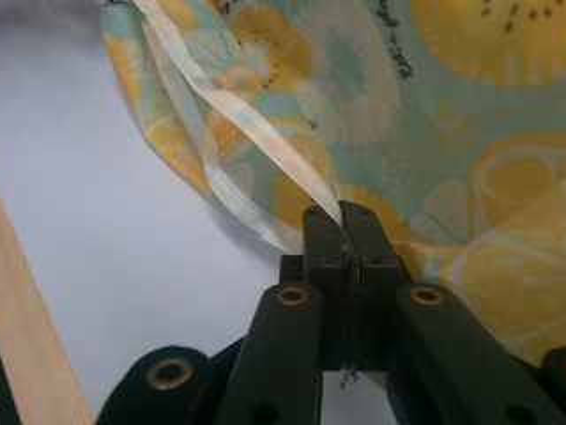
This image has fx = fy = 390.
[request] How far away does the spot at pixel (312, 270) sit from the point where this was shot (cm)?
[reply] ~7.8 centimetres
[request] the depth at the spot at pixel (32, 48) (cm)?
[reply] ~23.1 centimetres
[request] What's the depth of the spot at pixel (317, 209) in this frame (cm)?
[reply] ~11.3 centimetres
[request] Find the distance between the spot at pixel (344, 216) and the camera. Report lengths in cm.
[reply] ~10.3 centimetres
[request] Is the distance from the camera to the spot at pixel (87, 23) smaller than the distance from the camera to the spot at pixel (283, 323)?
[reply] no
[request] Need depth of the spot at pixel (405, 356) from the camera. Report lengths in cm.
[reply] ~6.9 centimetres
